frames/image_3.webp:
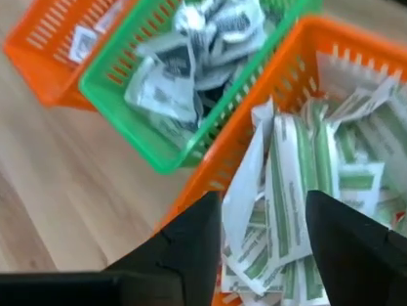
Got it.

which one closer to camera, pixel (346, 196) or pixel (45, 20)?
Pixel (346, 196)
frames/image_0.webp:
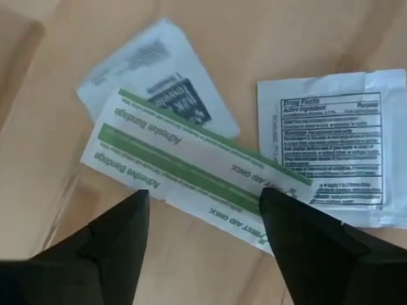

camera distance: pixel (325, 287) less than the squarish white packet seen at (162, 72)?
Yes
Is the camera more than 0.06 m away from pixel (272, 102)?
Yes
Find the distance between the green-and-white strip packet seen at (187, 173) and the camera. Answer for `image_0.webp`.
0.112 m
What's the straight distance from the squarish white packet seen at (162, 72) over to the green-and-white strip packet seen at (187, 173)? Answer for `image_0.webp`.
0.043 m
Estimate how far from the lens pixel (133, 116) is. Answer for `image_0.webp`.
0.111 m
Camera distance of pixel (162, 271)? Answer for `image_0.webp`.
0.116 m
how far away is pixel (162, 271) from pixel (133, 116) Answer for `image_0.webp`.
0.067 m
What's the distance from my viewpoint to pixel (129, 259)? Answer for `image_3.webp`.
0.064 m
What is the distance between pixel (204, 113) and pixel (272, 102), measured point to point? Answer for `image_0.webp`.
0.027 m
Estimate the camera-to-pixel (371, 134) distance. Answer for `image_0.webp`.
0.106 m
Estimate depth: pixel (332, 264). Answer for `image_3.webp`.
0.081 m
